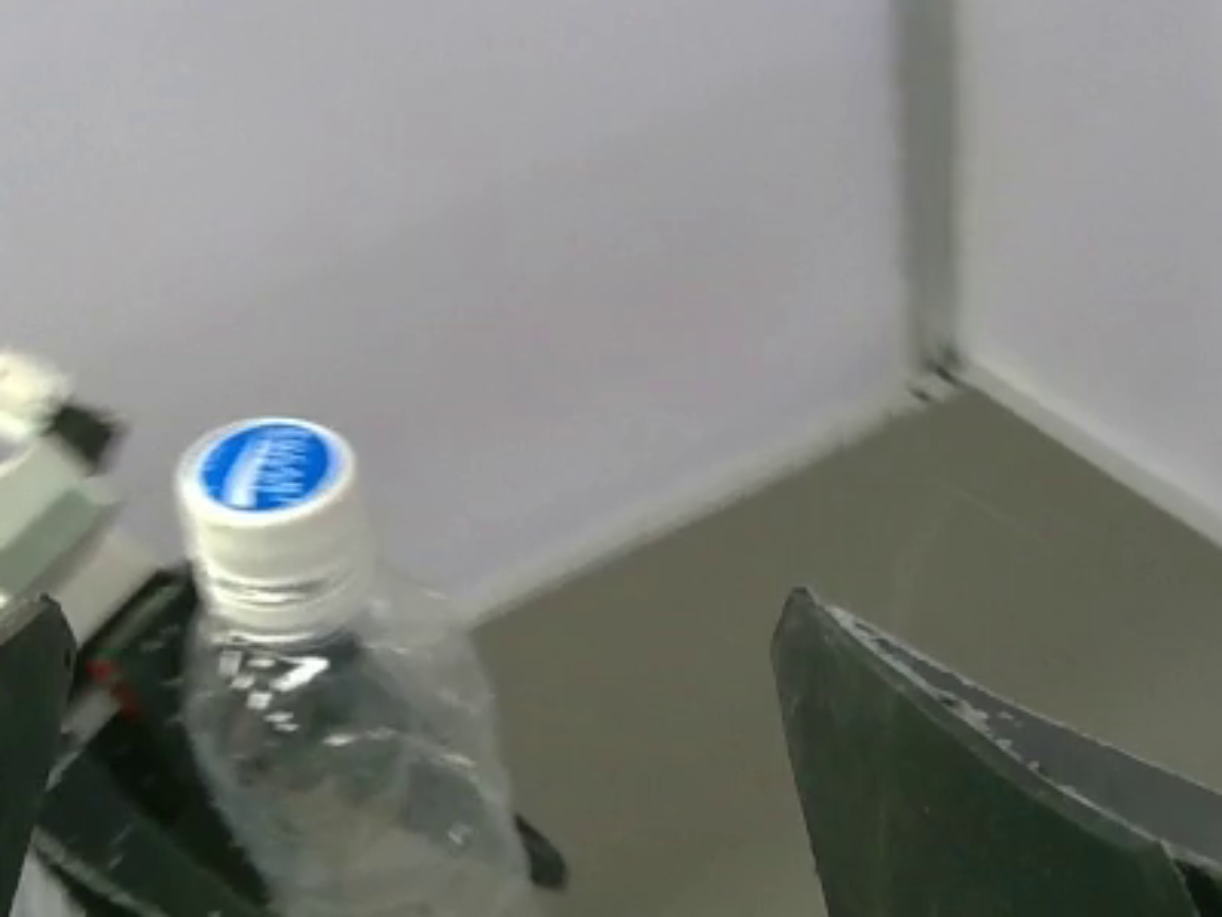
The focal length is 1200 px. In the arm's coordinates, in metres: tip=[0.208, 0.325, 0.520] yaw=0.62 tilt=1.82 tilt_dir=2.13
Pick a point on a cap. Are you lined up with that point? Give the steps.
Cap: pixel (273, 505)
Spot straight below the gripper: below the image
Gap right in the image ≈ -0.029 m
Gap up in the image ≈ 0.048 m
Image right, in the arm's axes = (cos(yaw), sin(yaw)) = (cos(0.62), sin(0.62)) = (0.814, 0.581)
Image up, in the arm's axes = (-sin(yaw), cos(yaw)) = (-0.581, 0.814)
Move = gap right × image right + gap up × image up = -0.029 × (0.814, 0.581) + 0.048 × (-0.581, 0.814) = (-0.051, 0.022) m
Goal = tip + move = (0.208, 0.325) + (-0.051, 0.022) = (0.157, 0.347) m
Distance to move = √((-0.051)² + 0.022²) = 0.056 m
Lined up (within 0.02 m)? 0.056 ≥ 0.02, so no
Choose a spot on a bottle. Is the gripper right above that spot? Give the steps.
Bottle: pixel (340, 695)
Spot straight below the gripper: below the image
Gap right in the image ≈ -0.028 m
Gap up in the image ≈ 0.046 m
Image right, in the arm's axes = (cos(yaw), sin(yaw)) = (cos(0.62), sin(0.62)) = (0.814, 0.581)
Image up, in the arm's axes = (-sin(yaw), cos(yaw)) = (-0.581, 0.814)
Move = gap right × image right + gap up × image up = -0.028 × (0.814, 0.581) + 0.046 × (-0.581, 0.814) = (-0.050, 0.021) m
Goal = tip + move = (0.208, 0.325) + (-0.050, 0.021) = (0.158, 0.346) m
Distance to move = √((-0.050)² + 0.021²) = 0.054 m
Lined up (within 0.02 m)? 0.054 ≥ 0.02, so no
